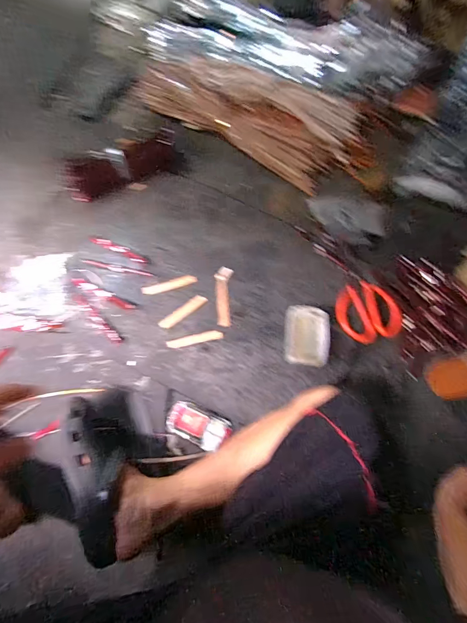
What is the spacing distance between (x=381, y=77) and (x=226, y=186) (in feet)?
1.49

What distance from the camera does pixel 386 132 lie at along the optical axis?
0.84 meters

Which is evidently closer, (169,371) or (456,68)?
(169,371)

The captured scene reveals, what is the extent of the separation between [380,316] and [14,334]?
28.30 inches

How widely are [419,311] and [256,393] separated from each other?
0.37 m

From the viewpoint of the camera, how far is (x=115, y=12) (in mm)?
1014

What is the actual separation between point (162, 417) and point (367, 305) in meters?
0.45

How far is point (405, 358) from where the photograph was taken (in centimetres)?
67.7

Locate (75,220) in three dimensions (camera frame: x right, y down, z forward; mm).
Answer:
(-352, -203, 757)

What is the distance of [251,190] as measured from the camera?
785 mm

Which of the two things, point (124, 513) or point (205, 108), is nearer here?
point (124, 513)

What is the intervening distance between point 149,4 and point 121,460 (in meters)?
1.28

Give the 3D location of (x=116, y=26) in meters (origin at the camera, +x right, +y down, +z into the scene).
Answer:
(-0.341, -0.832, 0.992)

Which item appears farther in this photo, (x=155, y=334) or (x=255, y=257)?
(x=255, y=257)

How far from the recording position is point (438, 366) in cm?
66.9

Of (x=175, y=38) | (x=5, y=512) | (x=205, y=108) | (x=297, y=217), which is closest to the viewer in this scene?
(x=5, y=512)

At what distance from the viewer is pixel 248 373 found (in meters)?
0.65

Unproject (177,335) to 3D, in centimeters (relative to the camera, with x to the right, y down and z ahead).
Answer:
(-10.9, 4.8, 66.6)

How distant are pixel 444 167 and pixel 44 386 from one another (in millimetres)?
1000

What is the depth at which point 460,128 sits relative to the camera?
77.6cm

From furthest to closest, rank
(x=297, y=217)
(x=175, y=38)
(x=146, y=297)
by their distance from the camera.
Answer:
(x=175, y=38) > (x=297, y=217) > (x=146, y=297)

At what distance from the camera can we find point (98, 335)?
0.66 meters

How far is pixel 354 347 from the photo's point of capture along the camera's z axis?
0.67 m
